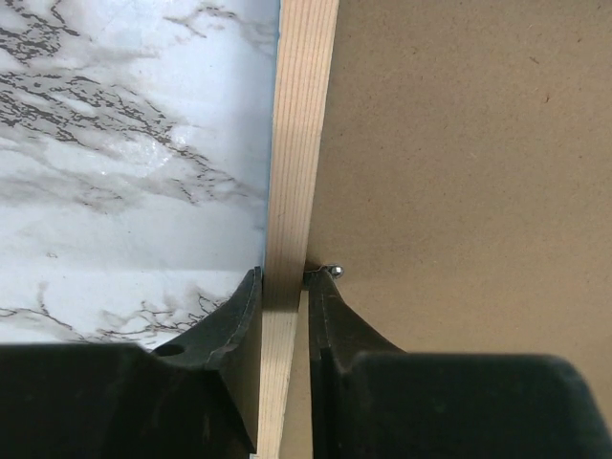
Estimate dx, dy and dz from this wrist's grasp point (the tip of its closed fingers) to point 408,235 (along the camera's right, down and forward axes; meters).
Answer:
(0.047, -0.018, 0.002)

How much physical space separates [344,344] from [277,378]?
106 mm

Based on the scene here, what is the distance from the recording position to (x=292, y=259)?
0.142 m

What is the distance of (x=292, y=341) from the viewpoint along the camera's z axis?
6.44 inches

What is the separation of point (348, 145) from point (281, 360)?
3.92 inches

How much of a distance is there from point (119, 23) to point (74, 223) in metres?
0.073

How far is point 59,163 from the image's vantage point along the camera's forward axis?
0.410ft

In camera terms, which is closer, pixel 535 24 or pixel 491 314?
pixel 535 24

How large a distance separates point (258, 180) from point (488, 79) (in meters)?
0.083

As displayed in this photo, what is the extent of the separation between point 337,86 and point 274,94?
2.0 cm

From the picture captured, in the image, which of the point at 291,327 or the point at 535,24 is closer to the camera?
the point at 535,24

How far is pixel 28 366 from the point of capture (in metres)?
0.035

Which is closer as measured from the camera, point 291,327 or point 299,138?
point 299,138

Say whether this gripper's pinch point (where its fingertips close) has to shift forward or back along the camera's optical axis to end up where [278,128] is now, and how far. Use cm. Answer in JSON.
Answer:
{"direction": "back", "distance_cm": 3.0}

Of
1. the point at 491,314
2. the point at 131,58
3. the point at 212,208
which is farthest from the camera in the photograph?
the point at 491,314

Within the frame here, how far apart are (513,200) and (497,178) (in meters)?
0.014

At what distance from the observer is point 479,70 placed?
0.118 metres

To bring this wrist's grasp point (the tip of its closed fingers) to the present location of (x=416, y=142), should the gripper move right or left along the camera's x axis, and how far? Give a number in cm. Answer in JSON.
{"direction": "right", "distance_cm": 4.4}

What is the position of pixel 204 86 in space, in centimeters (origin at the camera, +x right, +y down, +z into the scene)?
(-3.3, -4.6, 11.6)

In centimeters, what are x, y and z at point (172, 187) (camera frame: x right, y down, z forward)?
(-4.9, -1.7, 13.4)

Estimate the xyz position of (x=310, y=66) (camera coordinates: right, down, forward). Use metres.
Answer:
(0.001, -0.050, 0.110)

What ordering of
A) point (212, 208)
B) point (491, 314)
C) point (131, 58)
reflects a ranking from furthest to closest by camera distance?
1. point (491, 314)
2. point (212, 208)
3. point (131, 58)

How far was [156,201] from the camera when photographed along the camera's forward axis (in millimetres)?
136

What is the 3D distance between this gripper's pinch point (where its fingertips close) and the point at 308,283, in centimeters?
0.7

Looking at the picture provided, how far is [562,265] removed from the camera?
0.549 feet

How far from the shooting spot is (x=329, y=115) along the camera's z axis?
0.122m

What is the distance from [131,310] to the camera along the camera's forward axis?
0.163 meters
